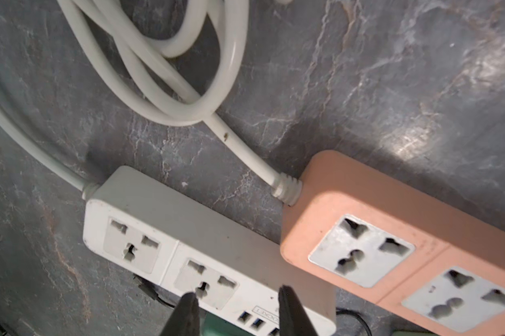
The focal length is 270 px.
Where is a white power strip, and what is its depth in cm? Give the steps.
Position in the image: (149, 228)
Edge pixels: (90, 198), (335, 326)
Size in the image = sqrt((335 - 90)**2 + (326 - 198)**2) = 276 px
Real size ~ 16.1 cm
Distance = focal length * real size / size in the image = 270 * 16.1 / 276 = 15.8 cm
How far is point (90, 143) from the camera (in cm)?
17.4
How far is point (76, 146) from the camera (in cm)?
17.8
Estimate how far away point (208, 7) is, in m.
0.100
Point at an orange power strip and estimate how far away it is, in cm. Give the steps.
Position in the image: (370, 233)
Edge pixels: (435, 332), (487, 224)
Size in the image = sqrt((487 - 435)**2 + (332 - 224)**2) = 120 px
Real size ~ 5.7 cm
Distance = focal length * real size / size in the image = 270 * 5.7 / 120 = 12.8 cm
